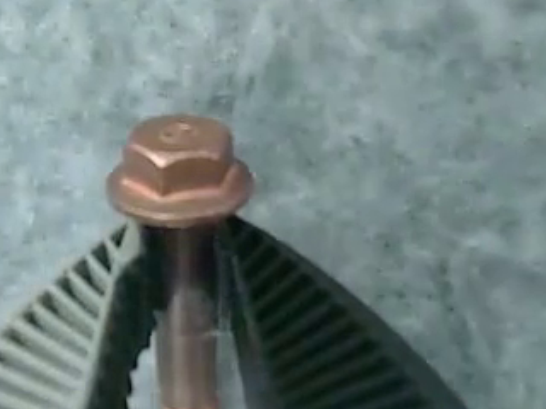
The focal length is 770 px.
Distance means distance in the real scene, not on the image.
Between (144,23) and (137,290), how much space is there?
0.05m

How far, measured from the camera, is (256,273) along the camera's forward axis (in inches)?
4.38

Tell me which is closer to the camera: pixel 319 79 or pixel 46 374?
pixel 46 374

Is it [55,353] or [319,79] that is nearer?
[55,353]

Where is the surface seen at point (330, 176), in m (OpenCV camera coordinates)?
(0.010, -0.005, 0.132)

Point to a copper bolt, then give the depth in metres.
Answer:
(181,174), 0.108 metres

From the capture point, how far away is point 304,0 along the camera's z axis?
0.13 metres

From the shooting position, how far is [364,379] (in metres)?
0.10

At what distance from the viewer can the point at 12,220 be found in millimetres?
133

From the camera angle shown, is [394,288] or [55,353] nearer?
[55,353]

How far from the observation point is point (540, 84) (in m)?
0.13

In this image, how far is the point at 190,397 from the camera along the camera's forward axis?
0.13 meters

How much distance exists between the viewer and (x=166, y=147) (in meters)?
0.11

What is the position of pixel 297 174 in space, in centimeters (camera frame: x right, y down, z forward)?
(0.4, -0.5, 13.2)

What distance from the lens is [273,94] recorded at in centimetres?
13.0

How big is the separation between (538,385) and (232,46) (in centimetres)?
7.9

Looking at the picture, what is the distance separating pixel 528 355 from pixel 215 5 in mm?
81

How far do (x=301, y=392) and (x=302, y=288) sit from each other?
0.02 meters
